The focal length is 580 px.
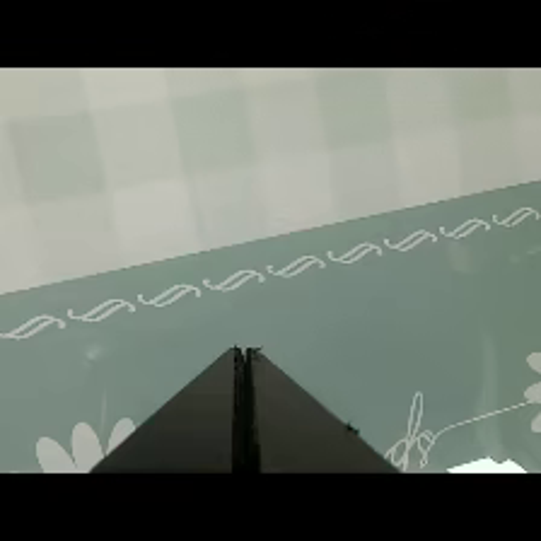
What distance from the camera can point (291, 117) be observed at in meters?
0.308

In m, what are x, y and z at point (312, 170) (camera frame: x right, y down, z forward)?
(0.033, -0.059, 0.313)

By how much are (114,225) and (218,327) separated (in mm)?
75

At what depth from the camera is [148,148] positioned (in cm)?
29.1

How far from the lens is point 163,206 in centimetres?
29.5

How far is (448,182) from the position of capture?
1.096ft

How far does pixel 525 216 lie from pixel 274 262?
159mm

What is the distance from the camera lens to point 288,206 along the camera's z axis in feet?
1.022

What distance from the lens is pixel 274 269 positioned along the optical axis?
0.312 metres

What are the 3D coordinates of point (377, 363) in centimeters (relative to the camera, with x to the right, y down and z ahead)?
(7.2, 4.8, 33.1)

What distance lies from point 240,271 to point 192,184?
52 mm

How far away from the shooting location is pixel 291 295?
12.42 inches

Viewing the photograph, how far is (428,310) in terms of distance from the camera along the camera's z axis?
0.337 m

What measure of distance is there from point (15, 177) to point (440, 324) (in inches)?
9.58

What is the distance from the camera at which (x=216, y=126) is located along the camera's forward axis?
298 mm

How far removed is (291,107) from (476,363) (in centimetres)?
18.6

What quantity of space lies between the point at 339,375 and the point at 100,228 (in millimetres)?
152

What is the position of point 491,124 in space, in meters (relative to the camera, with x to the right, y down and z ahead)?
(0.139, -0.091, 0.338)
